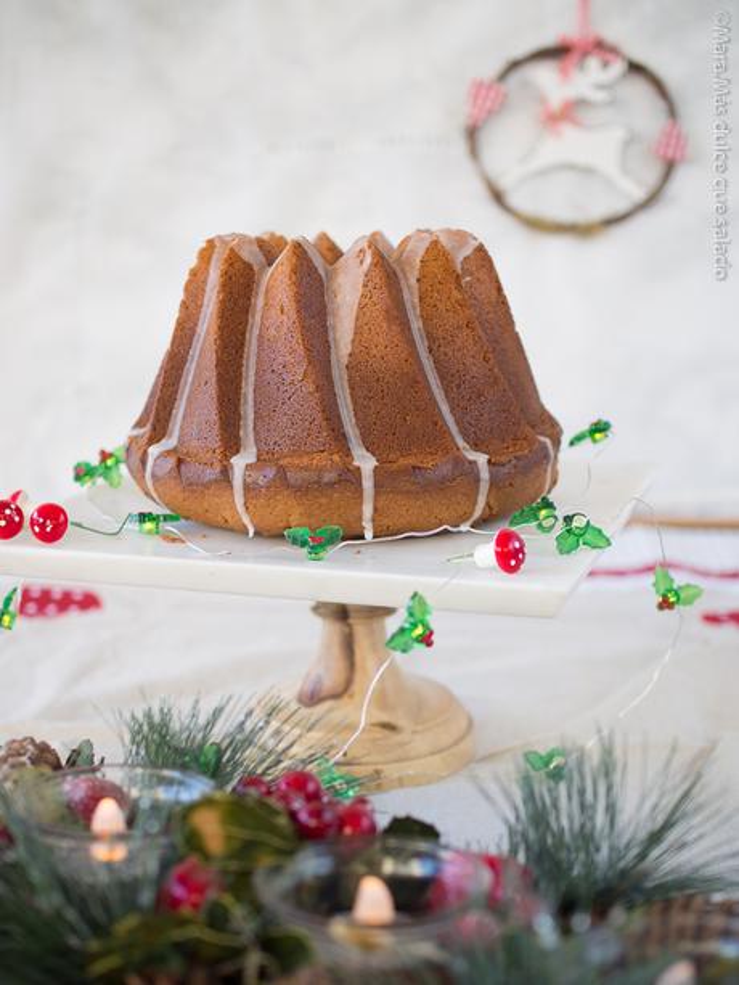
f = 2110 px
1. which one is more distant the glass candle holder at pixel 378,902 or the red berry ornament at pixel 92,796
The red berry ornament.
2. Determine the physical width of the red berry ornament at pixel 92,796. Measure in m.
0.025m.
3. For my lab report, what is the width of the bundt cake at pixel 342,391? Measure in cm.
22.1cm.
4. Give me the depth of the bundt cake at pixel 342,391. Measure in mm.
1199mm.
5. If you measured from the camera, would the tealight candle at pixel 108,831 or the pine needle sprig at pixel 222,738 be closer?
The tealight candle.
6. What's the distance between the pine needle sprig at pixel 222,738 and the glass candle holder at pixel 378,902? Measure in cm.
24.7cm.
